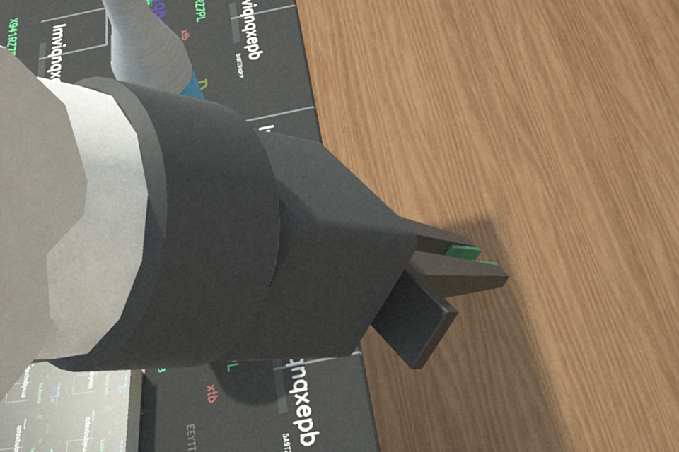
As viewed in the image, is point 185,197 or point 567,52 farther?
point 567,52

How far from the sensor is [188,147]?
0.21 metres

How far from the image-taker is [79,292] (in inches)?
7.66

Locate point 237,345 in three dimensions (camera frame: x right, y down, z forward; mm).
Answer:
(-27, 32, 244)

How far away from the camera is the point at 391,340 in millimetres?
277

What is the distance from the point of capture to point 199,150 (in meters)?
0.21

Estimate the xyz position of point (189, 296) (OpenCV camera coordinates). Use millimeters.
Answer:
(-35, 16, 211)

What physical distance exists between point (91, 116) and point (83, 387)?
1.701 ft

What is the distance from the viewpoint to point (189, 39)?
3.065ft

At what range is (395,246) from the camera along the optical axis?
0.26 m

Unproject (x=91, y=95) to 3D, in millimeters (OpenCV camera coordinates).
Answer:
(-57, -30, 210)

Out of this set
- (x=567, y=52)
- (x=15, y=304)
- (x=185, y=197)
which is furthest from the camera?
(x=567, y=52)

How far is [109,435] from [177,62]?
0.945 feet

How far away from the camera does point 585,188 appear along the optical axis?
1541 millimetres

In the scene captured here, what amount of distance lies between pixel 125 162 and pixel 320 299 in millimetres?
76

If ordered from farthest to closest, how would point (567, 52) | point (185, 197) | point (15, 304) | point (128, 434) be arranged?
1. point (567, 52)
2. point (128, 434)
3. point (185, 197)
4. point (15, 304)

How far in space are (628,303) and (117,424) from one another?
3.167ft

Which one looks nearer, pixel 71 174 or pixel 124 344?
pixel 71 174

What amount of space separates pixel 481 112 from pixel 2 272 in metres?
1.54

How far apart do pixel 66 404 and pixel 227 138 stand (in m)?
0.51

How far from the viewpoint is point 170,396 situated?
703mm

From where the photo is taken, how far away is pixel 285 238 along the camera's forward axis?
233 millimetres

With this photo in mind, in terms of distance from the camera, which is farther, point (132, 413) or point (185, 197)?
point (132, 413)
